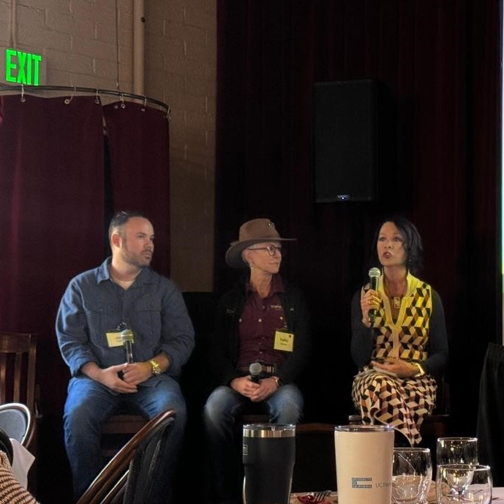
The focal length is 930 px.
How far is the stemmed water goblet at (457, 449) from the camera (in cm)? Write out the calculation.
Endpoints: (436, 451), (478, 451)
Physical span ≈ 6.5 cm
Span in the image = 478 − 436 = 42 px
Depth = focal length × physical span ÷ span in the image = 930 × 6.5 ÷ 42 = 143.9 cm
